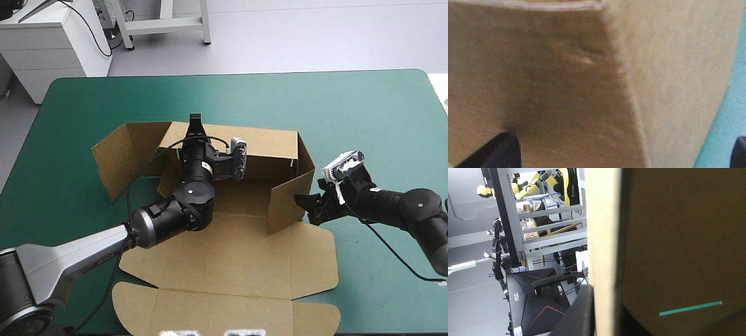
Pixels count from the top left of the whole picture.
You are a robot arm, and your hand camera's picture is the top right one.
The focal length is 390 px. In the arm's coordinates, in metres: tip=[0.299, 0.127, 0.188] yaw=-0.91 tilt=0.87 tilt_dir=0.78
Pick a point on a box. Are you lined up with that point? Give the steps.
Box: pixel (558, 78)
Spot straight below the gripper: (624, 162)
Gap right in the picture ≈ -0.009 m
Gap up in the picture ≈ 0.007 m
Picture right, in the arm's axes = (cos(yaw), sin(yaw)) = (cos(-0.91), sin(-0.91)) = (0.614, -0.790)
Picture up, in the arm's axes = (-sin(yaw), cos(yaw)) = (0.790, 0.614)
Move = gap right × picture right + gap up × picture up = -0.009 × (0.614, -0.790) + 0.007 × (0.790, 0.614) = (0.000, 0.011) m
Goal = tip + move = (0.299, 0.127) + (0.000, 0.011) = (0.299, 0.138) m
Distance to move = √(0.000² + 0.011²) = 0.011 m
Lined up (within 0.02 m)? 0.011 < 0.02, so yes
